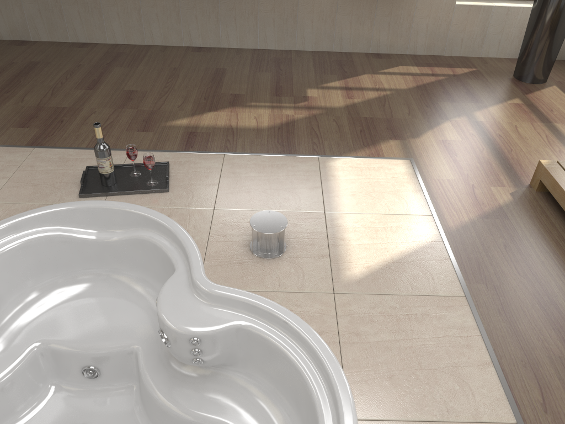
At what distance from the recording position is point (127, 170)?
242 centimetres

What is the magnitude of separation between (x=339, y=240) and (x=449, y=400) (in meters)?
0.78

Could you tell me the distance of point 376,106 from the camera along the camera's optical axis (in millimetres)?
3149

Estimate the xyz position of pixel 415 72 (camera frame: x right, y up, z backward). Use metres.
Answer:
(0.99, 1.04, -3.67)

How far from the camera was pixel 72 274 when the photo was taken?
228 cm

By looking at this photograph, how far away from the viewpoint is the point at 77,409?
209 cm

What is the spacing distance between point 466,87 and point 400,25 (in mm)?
795

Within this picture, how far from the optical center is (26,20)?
3.84 m

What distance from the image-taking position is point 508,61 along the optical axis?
13.0 ft

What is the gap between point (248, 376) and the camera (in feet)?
6.16

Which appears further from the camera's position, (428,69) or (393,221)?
(428,69)

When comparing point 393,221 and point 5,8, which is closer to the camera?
point 393,221

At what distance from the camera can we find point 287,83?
11.2ft

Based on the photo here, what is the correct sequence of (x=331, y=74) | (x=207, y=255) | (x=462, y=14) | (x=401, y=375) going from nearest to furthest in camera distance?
1. (x=401, y=375)
2. (x=207, y=255)
3. (x=331, y=74)
4. (x=462, y=14)

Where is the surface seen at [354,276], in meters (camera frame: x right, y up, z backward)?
(0.28, -0.25, -1.88)

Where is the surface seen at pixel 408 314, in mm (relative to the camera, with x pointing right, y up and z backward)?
(446, -365, -1737)

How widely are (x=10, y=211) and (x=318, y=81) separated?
2.16 m

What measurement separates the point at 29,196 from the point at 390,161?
1.78 m

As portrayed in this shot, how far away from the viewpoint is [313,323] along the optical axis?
1.69m

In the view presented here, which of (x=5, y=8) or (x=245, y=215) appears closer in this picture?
(x=245, y=215)

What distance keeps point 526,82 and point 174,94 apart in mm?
2524

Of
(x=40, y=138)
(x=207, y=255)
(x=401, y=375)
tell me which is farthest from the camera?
(x=40, y=138)

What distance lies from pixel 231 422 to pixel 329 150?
4.82 feet
